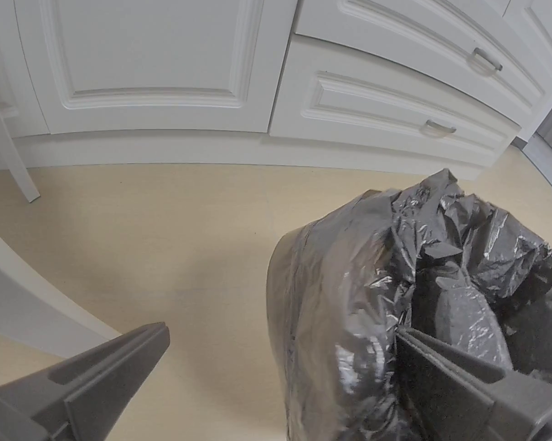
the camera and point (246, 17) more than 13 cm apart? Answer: yes
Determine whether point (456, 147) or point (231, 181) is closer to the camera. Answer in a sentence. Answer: Measured from the camera, the closer of point (456, 147) and point (231, 181) is point (231, 181).
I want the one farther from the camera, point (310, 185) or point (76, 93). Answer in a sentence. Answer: Checking point (310, 185) against point (76, 93), the farther from the camera turns out to be point (310, 185).
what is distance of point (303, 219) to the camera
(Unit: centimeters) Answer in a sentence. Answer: In camera coordinates, point (303, 219) has a depth of 42.5 cm.
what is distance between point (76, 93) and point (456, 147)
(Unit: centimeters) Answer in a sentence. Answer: As the crow flies, point (76, 93) to point (456, 147) is 84.8 cm.
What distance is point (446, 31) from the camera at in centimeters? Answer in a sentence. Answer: In camera coordinates, point (446, 31) has a depth of 27.3 cm.
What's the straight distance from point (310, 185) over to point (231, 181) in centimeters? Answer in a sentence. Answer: Taking depth into account, point (310, 185) and point (231, 181) are 16.1 cm apart.
